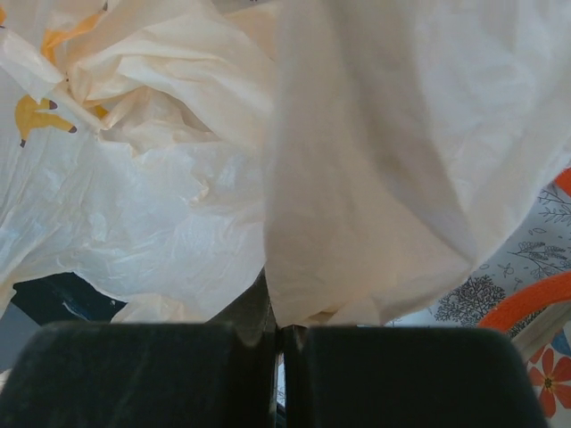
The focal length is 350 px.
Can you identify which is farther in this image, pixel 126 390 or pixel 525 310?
pixel 525 310

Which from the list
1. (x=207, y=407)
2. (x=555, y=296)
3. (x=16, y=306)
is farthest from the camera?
(x=16, y=306)

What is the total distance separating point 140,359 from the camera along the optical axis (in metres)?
0.032

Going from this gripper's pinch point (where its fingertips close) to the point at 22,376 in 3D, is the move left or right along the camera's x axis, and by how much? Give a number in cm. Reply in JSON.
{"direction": "left", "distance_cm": 2.3}

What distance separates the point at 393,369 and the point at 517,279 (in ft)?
1.050

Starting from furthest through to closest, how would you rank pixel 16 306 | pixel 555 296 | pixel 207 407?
pixel 16 306
pixel 555 296
pixel 207 407

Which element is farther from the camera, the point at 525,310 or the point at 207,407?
the point at 525,310

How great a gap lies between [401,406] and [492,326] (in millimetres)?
227

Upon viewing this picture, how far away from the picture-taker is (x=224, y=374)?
0.033 metres

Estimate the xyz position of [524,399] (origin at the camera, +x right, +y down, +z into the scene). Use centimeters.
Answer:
(2.1, 1.6, 3.0)

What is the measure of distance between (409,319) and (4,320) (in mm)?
487

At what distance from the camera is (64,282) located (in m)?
0.402

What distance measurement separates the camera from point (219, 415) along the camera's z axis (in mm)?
31

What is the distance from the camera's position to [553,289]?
19.2cm

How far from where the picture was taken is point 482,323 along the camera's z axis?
22.4cm

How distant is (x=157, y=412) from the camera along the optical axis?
0.030m

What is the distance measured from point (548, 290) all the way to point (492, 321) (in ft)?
0.127

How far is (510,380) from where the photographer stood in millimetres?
31

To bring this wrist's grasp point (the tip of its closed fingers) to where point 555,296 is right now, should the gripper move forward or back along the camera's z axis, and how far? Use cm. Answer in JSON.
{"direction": "forward", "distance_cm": 4.4}

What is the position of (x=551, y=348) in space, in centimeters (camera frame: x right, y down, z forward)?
(17.9, 8.8, 23.4)

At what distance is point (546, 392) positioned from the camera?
227 mm

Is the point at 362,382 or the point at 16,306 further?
the point at 16,306

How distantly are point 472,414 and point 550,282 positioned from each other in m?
0.208

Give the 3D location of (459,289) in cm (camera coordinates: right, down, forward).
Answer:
(15.1, 6.2, 30.2)

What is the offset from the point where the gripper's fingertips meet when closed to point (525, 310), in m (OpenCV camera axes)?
(0.144, 0.036, 0.057)

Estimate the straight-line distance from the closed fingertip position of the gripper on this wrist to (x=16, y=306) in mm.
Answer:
442

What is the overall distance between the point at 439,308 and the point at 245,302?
0.269m
